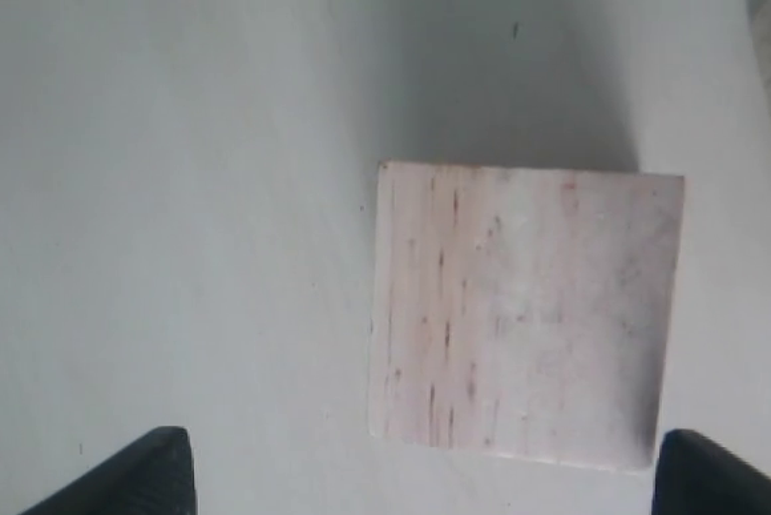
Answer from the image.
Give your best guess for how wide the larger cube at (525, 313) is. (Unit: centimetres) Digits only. 6.0
